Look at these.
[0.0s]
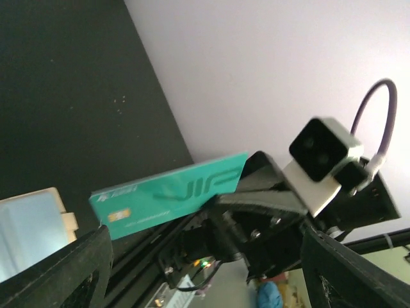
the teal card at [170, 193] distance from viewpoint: 13.5 centimetres
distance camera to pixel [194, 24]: 76.0 centimetres
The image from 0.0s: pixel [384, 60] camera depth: 62.1 centimetres
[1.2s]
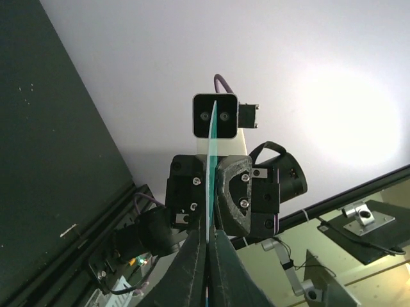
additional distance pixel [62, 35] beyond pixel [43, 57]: 17.7 centimetres
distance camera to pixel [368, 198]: 82.0 centimetres
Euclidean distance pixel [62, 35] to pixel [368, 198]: 107.0 centimetres
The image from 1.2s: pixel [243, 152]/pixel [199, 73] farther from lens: pixel [199, 73]
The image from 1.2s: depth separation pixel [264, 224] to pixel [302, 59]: 49.6 centimetres
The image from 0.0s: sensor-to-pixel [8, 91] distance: 31.6 centimetres
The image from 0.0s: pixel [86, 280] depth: 8.0 centimetres
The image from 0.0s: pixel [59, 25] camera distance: 44.5 centimetres
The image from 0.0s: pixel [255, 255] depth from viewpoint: 21.4 centimetres
